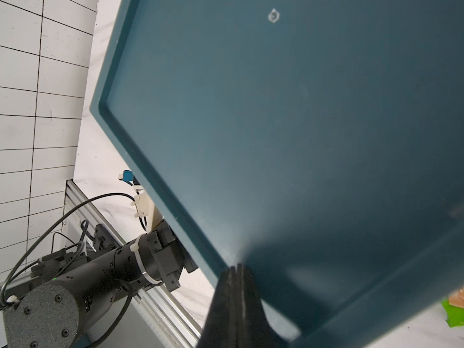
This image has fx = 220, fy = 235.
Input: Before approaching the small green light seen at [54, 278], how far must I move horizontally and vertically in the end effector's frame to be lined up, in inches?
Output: 5.8 to the left, then 2.8 down
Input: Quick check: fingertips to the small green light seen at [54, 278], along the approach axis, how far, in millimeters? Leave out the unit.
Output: 50
